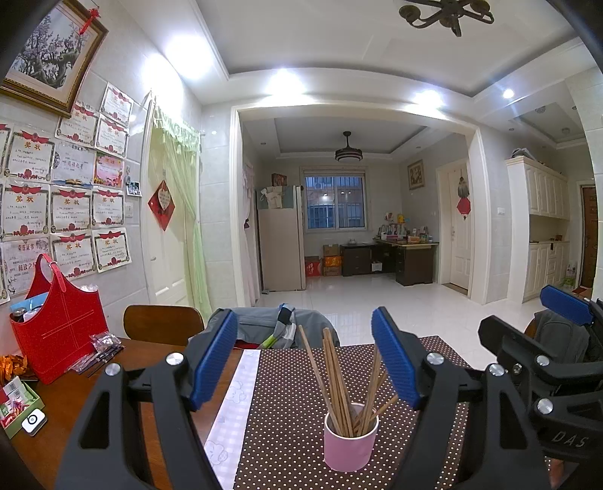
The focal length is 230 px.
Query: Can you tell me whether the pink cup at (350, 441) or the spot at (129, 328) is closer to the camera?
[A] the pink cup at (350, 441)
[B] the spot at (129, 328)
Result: A
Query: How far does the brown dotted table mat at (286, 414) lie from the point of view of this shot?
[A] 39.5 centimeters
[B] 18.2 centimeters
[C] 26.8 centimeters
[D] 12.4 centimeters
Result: A
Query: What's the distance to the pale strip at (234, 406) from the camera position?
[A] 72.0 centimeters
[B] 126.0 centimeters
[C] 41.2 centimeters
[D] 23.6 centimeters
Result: C
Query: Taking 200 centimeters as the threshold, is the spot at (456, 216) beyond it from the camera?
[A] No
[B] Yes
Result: B
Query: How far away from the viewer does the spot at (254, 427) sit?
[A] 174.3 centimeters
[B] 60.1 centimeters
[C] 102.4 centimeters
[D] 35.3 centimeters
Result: D
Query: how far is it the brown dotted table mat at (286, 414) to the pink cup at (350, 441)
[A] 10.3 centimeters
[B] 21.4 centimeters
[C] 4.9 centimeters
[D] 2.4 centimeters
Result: B
